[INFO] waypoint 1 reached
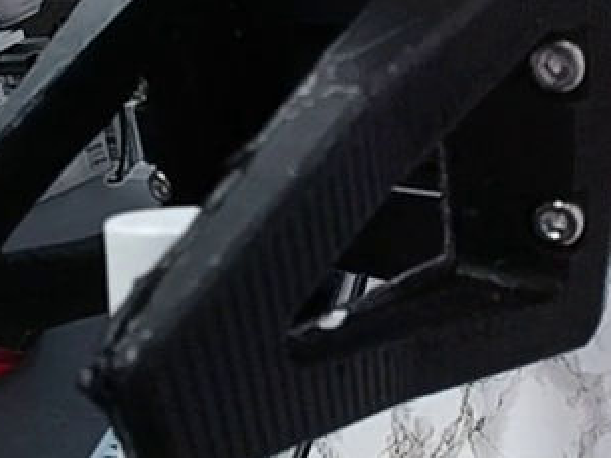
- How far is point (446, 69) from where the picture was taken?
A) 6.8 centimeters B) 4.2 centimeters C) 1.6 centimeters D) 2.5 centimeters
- A
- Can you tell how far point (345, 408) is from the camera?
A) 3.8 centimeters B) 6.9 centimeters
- B
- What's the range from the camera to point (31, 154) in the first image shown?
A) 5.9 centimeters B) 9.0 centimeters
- B
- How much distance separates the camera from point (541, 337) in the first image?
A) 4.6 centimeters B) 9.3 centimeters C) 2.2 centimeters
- B
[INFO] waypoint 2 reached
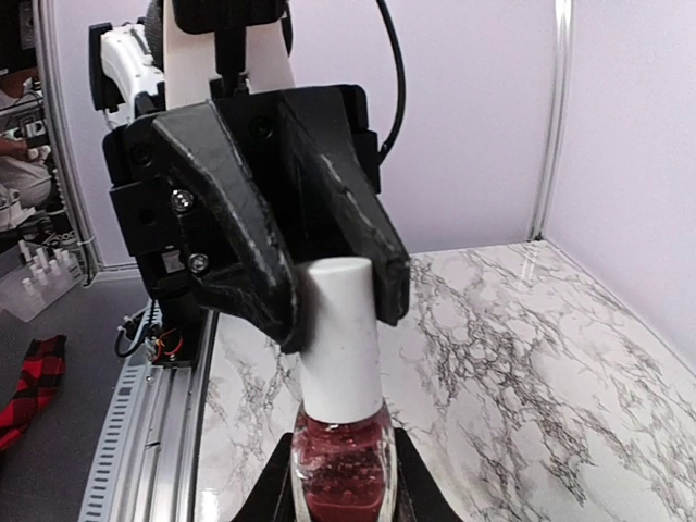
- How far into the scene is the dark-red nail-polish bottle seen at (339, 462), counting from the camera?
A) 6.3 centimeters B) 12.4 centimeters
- A
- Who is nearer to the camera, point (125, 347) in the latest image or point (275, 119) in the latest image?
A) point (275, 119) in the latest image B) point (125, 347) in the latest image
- A
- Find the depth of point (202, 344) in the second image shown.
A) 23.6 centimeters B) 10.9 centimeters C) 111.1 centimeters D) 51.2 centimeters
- D
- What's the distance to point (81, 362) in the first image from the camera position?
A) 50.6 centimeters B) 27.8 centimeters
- A
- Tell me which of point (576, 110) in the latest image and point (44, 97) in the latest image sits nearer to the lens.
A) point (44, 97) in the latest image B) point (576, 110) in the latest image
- A
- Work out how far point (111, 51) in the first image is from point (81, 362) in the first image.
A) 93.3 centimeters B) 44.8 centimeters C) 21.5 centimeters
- B
